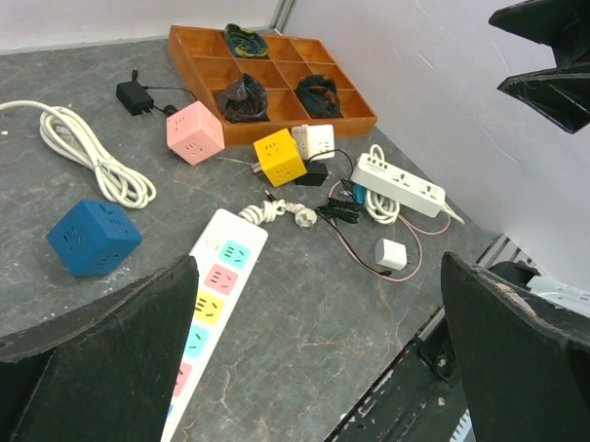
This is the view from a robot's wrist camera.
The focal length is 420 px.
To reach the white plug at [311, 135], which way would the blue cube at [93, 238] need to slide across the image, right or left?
Right.
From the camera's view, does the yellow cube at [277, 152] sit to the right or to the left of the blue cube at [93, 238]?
Right.
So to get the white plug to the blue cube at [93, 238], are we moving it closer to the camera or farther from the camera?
Closer.
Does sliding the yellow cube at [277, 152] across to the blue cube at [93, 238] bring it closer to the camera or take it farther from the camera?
Closer.
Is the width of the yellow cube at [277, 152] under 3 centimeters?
No.
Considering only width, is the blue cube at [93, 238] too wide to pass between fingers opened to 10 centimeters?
No.
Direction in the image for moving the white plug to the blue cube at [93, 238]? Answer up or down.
Down.
